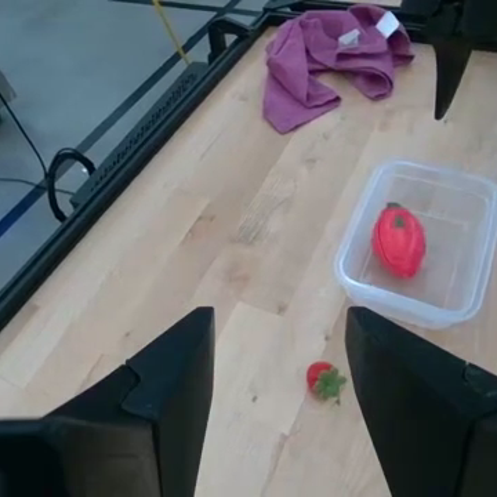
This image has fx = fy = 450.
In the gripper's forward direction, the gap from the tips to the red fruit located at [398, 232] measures 0.292m.
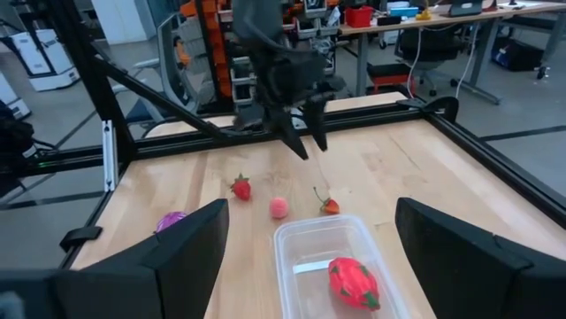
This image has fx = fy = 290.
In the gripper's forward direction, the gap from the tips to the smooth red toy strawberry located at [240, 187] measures 0.364m.
